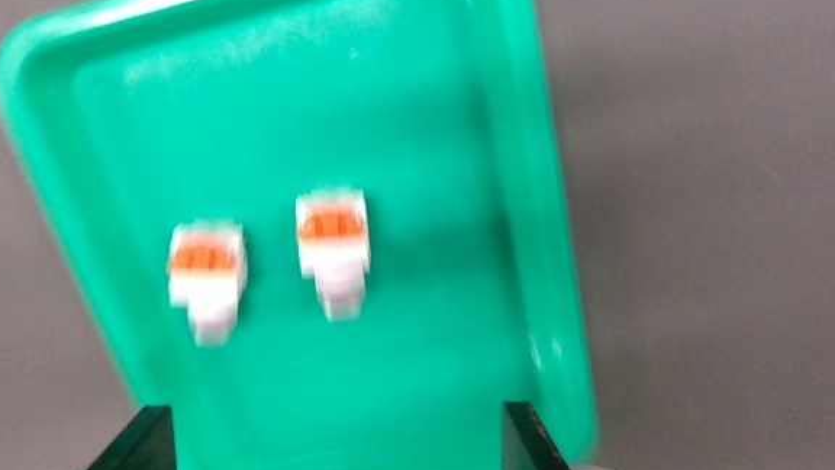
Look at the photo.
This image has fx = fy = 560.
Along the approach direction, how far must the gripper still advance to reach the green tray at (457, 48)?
Looks like 14.6 centimeters.
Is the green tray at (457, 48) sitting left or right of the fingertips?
For the green tray at (457, 48), it's right.
